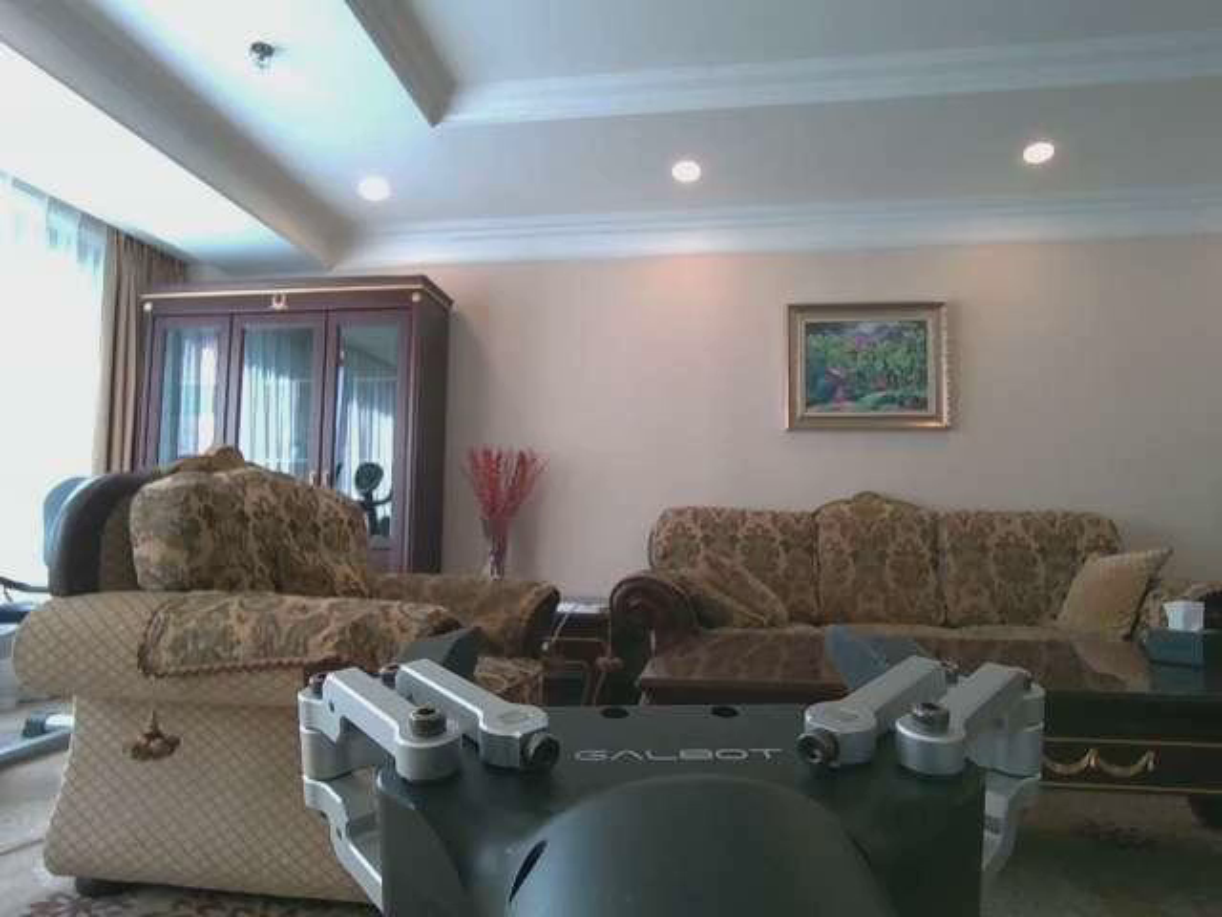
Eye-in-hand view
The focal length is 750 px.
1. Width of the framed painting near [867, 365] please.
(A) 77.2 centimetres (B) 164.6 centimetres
A
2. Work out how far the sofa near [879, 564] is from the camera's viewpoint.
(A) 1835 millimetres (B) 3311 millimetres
B
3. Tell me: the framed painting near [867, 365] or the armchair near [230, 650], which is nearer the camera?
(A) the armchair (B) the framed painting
A
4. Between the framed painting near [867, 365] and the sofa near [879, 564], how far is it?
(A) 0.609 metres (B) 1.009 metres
B
